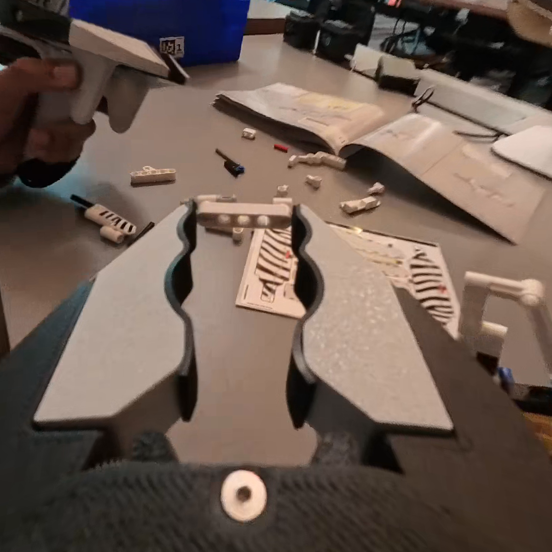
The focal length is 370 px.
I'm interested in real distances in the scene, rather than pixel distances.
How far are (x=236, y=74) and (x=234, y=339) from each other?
0.496 metres

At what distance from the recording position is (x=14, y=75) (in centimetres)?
20.9

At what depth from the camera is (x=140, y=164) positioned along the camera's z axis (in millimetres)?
333

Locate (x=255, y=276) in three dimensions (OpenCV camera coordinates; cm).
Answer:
(-1.6, -0.2, 25.1)

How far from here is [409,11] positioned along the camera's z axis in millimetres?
1792

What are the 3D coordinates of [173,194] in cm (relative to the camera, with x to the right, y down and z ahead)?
(-9.0, -7.3, 30.7)

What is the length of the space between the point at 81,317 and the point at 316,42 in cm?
82.7

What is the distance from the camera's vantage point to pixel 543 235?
340mm

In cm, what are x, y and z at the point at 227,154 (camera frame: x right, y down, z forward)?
(-5.2, -12.8, 36.8)

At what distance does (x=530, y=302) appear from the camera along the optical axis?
138mm

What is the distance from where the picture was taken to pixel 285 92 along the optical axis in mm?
491

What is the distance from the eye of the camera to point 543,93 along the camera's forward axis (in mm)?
2765

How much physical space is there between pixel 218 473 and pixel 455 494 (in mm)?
34

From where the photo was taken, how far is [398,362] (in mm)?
77

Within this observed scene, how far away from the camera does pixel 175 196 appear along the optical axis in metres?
0.306
